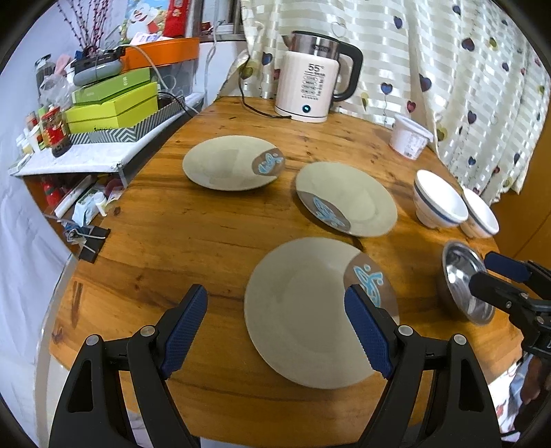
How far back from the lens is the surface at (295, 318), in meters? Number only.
0.174
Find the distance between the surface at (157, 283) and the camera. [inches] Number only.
7.1
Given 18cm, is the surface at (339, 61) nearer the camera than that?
Nope.
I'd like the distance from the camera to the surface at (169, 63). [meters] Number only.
0.390
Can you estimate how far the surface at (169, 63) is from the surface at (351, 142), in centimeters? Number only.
53.5
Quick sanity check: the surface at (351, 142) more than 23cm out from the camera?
Yep.
